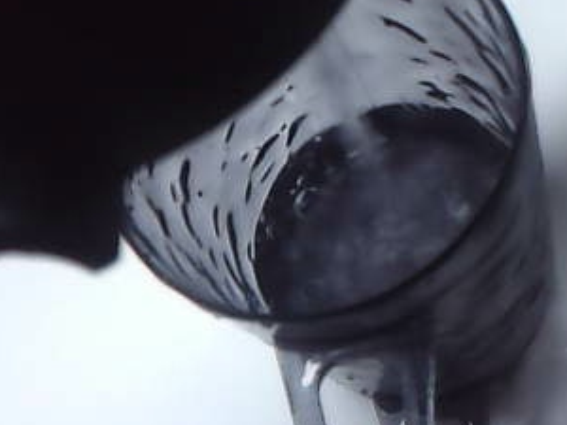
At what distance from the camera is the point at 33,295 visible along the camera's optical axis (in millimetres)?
270

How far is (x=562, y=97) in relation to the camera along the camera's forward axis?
0.234 m

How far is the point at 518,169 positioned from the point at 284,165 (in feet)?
0.323

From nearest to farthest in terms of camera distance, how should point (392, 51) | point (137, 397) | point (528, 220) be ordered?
point (528, 220) < point (392, 51) < point (137, 397)

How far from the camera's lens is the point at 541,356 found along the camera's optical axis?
21.3 cm

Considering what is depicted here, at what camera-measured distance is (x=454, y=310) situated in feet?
0.493

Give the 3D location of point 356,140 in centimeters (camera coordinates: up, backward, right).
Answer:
(1.9, -23.0, 2.0)

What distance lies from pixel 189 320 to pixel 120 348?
0.022 meters

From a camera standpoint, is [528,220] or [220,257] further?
[220,257]

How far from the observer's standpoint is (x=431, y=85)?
204 millimetres

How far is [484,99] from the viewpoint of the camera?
0.624 feet

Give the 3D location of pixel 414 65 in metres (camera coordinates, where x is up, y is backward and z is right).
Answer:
(0.034, -0.195, 0.030)

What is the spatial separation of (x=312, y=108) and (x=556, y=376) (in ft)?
0.293

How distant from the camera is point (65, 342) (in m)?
0.261

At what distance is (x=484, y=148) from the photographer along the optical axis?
0.710ft

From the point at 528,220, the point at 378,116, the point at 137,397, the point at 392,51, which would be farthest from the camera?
the point at 137,397

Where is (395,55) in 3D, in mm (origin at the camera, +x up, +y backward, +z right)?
(36, -193, 26)

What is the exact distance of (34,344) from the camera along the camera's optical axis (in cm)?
26.4

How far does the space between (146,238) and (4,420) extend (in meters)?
0.130

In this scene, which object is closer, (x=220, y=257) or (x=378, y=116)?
(x=220, y=257)

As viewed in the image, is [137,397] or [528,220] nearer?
[528,220]

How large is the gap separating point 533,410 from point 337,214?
71 mm
